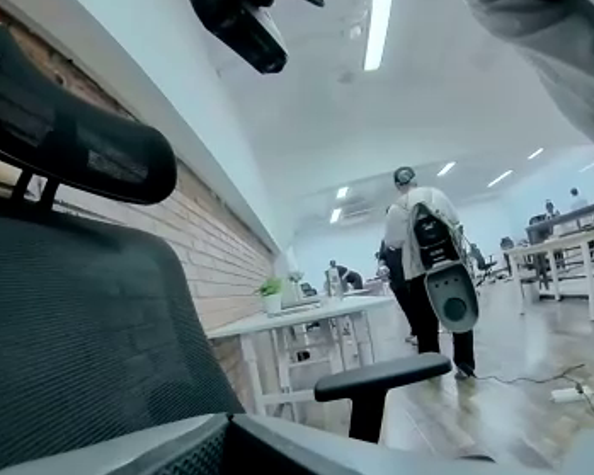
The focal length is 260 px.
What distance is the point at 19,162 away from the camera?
0.208 m

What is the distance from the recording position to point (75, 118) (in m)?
0.287

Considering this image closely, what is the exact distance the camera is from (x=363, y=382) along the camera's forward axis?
0.442 m

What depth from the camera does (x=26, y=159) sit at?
21.5cm

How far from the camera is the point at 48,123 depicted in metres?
0.240

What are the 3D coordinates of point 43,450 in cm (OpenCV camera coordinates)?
(-21.3, 18.0, 10.1)

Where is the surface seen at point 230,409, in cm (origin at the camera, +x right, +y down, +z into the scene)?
(-11.3, 32.3, 40.1)

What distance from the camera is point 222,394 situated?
1.340 feet

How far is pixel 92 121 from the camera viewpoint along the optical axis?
1.048 feet

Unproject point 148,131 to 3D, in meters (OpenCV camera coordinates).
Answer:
(-0.262, -0.210, 0.423)

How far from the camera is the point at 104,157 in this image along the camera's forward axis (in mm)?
340

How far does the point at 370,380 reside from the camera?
44.2cm
